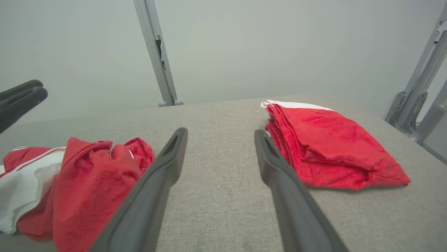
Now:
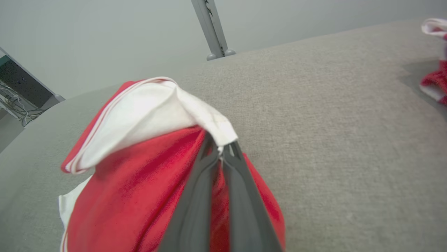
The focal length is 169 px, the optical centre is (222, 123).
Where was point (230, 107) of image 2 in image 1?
[168, 138]
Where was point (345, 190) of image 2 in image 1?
[219, 176]
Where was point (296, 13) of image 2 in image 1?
[227, 82]
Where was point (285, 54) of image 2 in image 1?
[209, 109]
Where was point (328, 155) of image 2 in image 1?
[216, 161]
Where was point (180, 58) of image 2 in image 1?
[135, 101]
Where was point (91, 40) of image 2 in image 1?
[48, 74]
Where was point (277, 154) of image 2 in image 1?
[190, 162]
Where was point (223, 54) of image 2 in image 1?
[173, 103]
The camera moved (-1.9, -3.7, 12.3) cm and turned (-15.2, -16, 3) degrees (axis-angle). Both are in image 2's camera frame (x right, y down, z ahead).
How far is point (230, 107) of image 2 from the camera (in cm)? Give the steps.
Same point in image 1: (168, 138)
Lens distortion: small
Corrected for the turn = (168, 138) rotated by (15.2, 16, -3) degrees = (217, 94)
Shift in x = 217 - 230 = -13 px
Pixels from centre = 217 - 222 = -5 px
Depth = (focal length * move right - pixels from centre * move ahead) / shift = (169 * (-1.9) - (-5) * 12.3) / (-13) = (-321.1 - (-61.5)) / (-13) = -259.6 / (-13) = 20.0 cm
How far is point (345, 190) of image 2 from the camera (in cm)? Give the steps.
Same point in image 1: (219, 176)
Lens distortion: small
Corrected for the turn = (219, 176) rotated by (15.2, 16, -3) degrees = (268, 129)
Shift in x = 268 - 345 = -77 px
Pixels from centre = 268 - 222 = 46 px
Depth = (focal length * move right - pixels from centre * move ahead) / shift = (169 * (-1.9) - 46 * 12.3) / (-77) = (-321.1 - 565.8) / (-77) = -886.9 / (-77) = 11.5 cm
